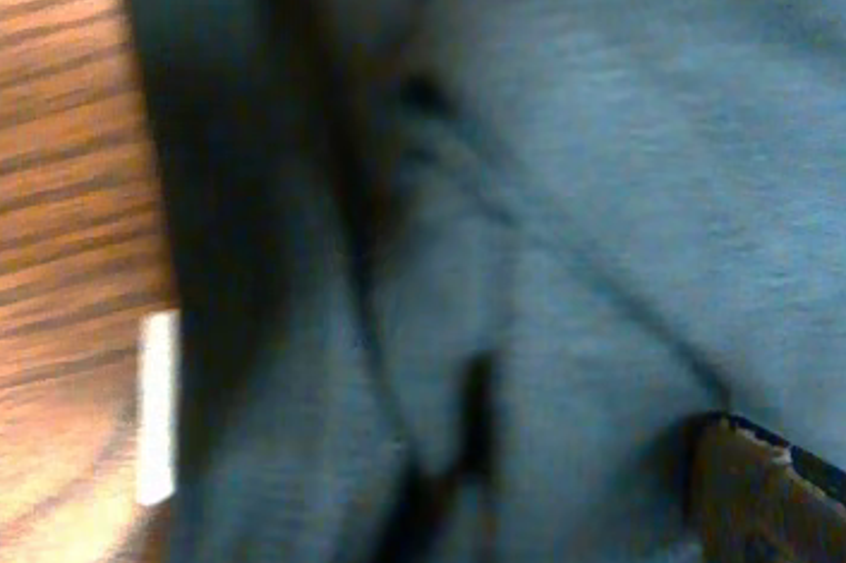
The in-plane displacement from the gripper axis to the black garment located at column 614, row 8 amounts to 39 millimeters to the right and 46 millimeters up.
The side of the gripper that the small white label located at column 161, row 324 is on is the left.
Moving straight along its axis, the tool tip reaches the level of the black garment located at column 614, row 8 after 32 millimeters.
